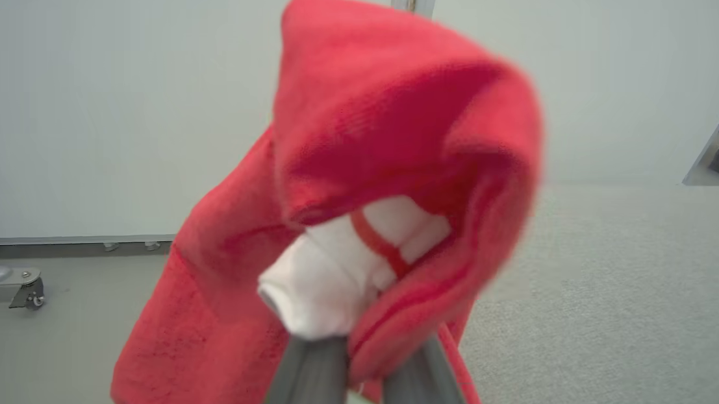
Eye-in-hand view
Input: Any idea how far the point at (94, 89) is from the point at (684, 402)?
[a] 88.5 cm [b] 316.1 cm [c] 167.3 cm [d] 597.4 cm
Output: a
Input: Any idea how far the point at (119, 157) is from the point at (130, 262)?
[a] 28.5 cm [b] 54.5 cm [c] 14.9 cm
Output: a
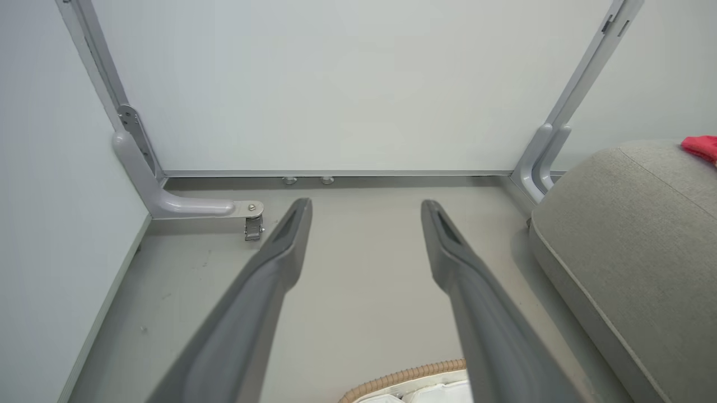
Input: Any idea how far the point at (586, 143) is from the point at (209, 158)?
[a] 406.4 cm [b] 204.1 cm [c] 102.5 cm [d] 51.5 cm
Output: c
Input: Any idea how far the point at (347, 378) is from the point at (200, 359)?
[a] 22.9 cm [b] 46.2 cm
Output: b
